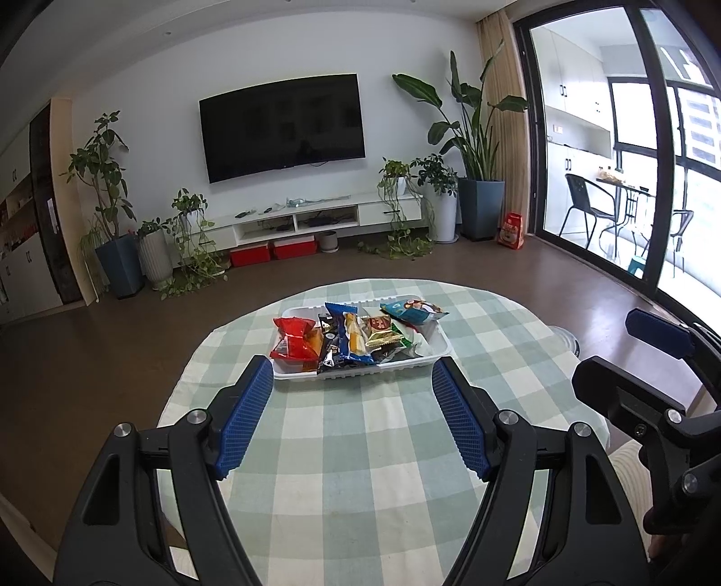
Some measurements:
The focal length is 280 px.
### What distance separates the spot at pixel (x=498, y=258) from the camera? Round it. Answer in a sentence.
The scene depth at the spot at pixel (x=498, y=258) is 7 ft.

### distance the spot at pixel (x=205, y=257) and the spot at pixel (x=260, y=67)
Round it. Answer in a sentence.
From the spot at pixel (x=205, y=257) to the spot at pixel (x=260, y=67) it is 6 ft.

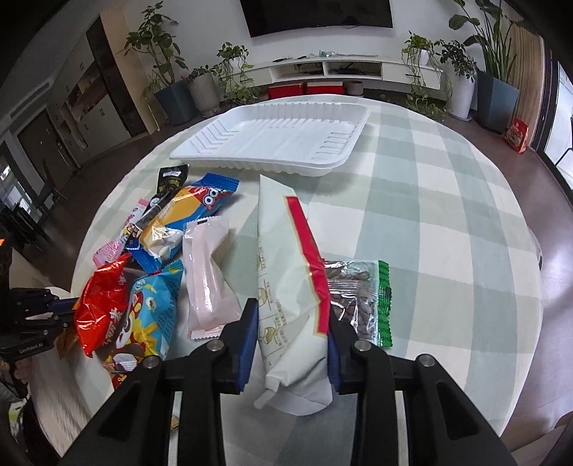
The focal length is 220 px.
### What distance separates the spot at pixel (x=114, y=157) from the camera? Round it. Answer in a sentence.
The scene depth at the spot at pixel (x=114, y=157) is 7 ft.

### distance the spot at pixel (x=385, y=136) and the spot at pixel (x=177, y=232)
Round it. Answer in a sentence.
From the spot at pixel (x=385, y=136) to the spot at pixel (x=177, y=232) it is 1 ft.

